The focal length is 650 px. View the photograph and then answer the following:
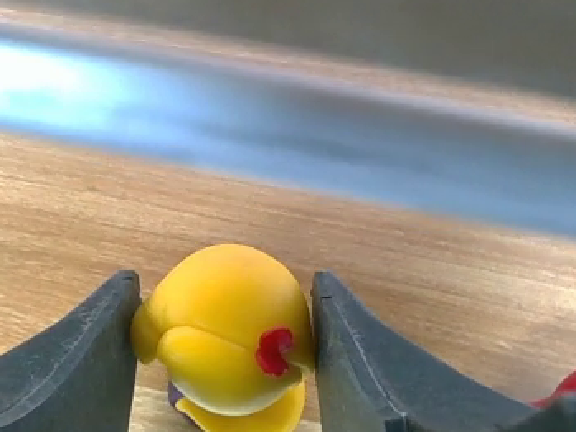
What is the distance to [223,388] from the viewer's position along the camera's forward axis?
5.11 inches

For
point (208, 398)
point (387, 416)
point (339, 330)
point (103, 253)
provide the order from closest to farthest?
point (387, 416) → point (339, 330) → point (208, 398) → point (103, 253)

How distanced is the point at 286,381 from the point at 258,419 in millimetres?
15

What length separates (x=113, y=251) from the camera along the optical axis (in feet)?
0.602

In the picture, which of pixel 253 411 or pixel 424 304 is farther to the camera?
pixel 424 304

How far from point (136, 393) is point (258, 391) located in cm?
4.7

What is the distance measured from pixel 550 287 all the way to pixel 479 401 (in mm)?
129

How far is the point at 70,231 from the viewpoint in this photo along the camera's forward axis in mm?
185

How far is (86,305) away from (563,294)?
140 millimetres

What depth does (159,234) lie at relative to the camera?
7.40 inches

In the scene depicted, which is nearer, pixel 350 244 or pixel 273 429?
pixel 273 429

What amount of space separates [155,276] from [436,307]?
3.15 inches

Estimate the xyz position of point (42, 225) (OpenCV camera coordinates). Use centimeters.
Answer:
(-7.2, 0.3, 18.5)

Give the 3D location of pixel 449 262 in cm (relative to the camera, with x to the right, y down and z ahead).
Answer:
(4.8, 1.4, 19.5)

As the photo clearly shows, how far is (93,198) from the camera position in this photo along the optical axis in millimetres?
191

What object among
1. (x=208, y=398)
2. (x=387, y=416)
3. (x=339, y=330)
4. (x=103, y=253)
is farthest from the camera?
(x=103, y=253)

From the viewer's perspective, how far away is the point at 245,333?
12.9cm

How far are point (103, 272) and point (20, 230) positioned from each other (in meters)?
0.028

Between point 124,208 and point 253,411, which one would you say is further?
point 124,208

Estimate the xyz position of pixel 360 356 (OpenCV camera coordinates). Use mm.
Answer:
(10, 20, 95)

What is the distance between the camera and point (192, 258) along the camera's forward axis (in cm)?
13.8

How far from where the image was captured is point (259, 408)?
13.6 cm

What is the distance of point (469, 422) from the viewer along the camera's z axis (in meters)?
0.068
